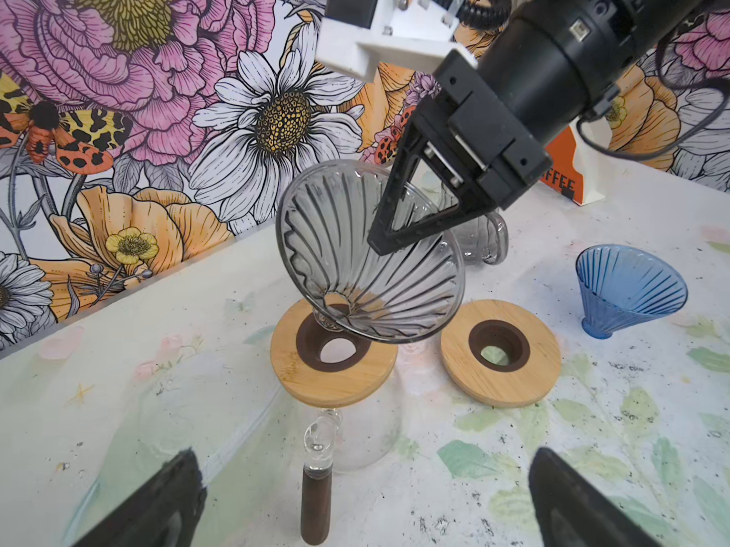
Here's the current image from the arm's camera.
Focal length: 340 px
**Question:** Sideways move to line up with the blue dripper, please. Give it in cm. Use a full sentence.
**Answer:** I need to move sideways to line up with the blue dripper, and the move is 28.9cm right.

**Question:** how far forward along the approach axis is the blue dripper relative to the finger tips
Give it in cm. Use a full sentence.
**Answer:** The gripper's remaining advance to be level with the blue dripper is 25.7cm.

